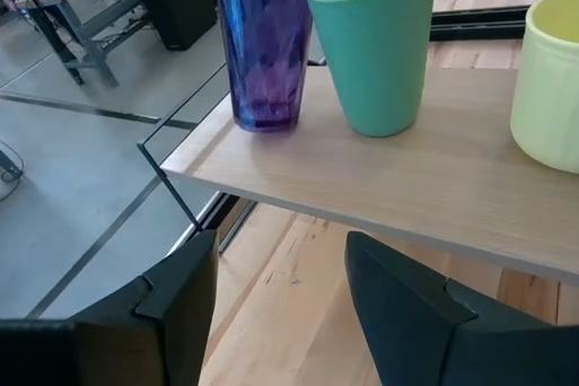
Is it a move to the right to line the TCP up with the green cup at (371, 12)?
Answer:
Yes
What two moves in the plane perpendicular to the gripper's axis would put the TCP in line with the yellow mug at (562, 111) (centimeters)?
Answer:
16.1 centimeters right / 2.6 centimeters up
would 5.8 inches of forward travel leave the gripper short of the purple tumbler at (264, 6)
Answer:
Yes
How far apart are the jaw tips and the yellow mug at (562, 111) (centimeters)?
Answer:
19.5 centimeters
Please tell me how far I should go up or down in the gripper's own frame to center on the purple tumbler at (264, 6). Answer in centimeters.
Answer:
8.9 centimeters up
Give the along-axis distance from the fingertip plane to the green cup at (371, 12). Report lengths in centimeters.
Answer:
14.7 centimeters
